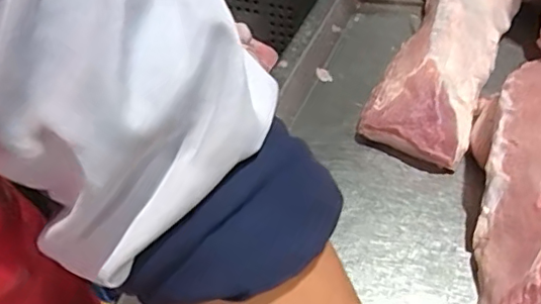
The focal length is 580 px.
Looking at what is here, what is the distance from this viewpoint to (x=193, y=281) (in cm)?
27.3

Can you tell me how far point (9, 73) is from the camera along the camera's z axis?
0.234 metres

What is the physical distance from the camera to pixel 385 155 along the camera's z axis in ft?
2.177

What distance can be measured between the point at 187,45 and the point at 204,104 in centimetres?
2.6

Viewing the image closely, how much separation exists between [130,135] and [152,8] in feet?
0.181

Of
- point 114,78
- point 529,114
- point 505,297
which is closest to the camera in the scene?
point 114,78

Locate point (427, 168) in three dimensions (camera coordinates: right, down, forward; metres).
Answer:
(0.183, 0.019, 0.657)

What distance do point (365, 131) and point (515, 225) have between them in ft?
0.670

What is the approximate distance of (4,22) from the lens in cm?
22.6

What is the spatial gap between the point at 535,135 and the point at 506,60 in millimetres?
300

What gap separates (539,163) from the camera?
20.94 inches

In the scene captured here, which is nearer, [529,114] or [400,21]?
[529,114]

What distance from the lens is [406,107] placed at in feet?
2.113

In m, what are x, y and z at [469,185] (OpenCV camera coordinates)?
(0.234, 0.039, 0.654)

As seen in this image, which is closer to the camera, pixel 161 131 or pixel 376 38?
pixel 161 131

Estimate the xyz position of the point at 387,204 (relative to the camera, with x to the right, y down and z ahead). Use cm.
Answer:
(12.7, 5.7, 61.4)

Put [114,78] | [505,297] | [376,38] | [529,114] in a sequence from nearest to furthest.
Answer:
[114,78], [505,297], [529,114], [376,38]

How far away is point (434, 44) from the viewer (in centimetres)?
67.6

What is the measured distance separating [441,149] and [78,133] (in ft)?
1.540

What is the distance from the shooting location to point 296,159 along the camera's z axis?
29.5 centimetres

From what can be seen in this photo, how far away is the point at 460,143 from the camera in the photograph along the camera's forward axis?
2.136 ft

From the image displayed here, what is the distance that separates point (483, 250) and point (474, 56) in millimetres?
265

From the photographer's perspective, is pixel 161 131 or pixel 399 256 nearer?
pixel 161 131
